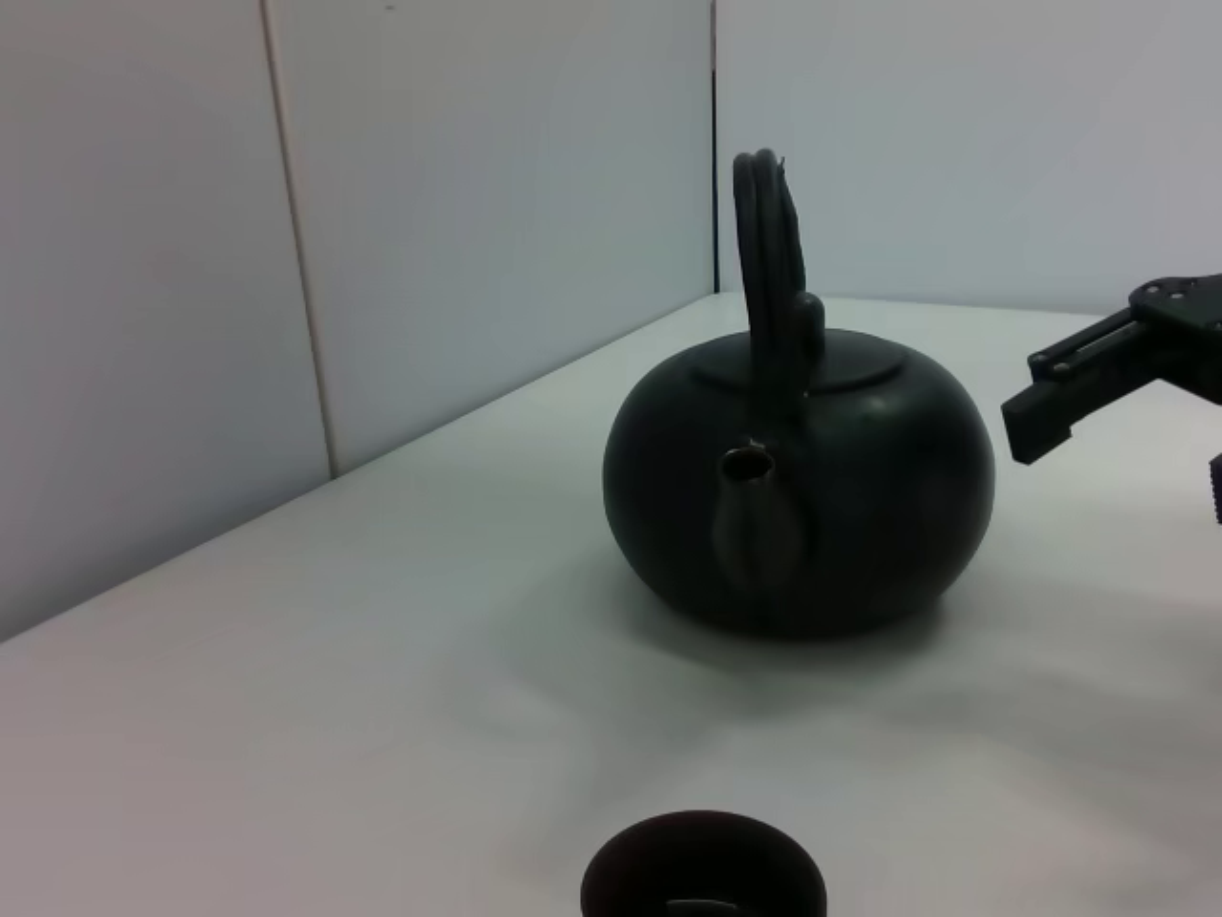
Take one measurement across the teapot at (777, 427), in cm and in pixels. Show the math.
Real span ~ 11.1 cm
Edges: (622, 553), (885, 340)
Span in pixels = sqrt((885 - 622)**2 + (553 - 340)**2) = 338 px
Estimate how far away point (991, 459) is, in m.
0.377
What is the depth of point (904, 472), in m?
0.345
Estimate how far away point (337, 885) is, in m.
0.294
